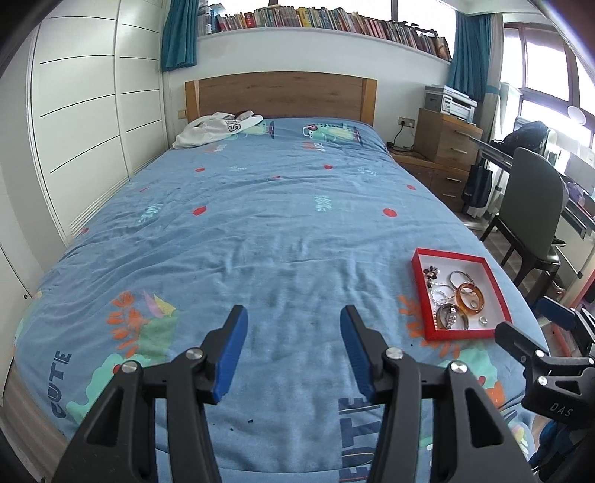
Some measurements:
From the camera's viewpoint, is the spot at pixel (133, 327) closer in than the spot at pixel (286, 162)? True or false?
True
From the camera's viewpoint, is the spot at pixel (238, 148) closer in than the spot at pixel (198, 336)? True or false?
False
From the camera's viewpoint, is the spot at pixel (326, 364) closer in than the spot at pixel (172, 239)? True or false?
True
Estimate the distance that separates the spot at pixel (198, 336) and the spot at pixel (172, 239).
26.6 centimeters
